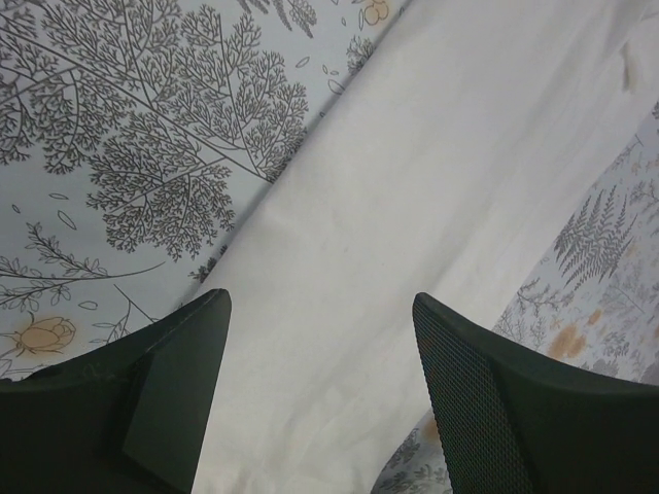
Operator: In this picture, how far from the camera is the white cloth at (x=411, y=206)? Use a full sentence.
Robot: The z-distance from the camera to the white cloth at (x=411, y=206) is 24.2 cm.
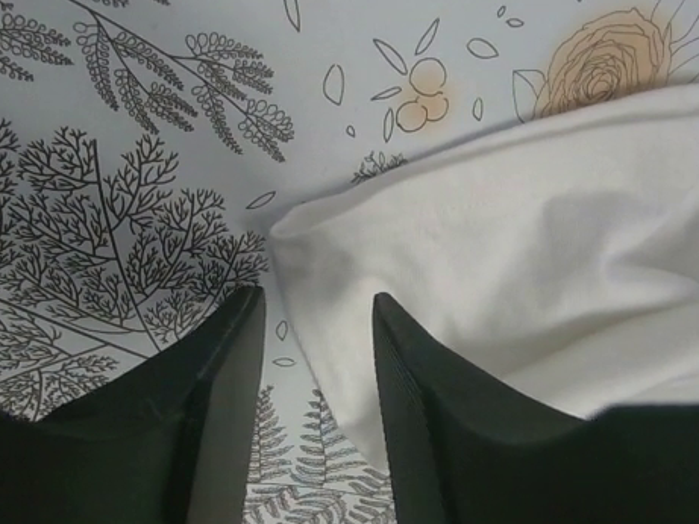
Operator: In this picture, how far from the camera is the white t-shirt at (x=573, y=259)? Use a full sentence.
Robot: The z-distance from the camera to the white t-shirt at (x=573, y=259) is 17.1 cm.
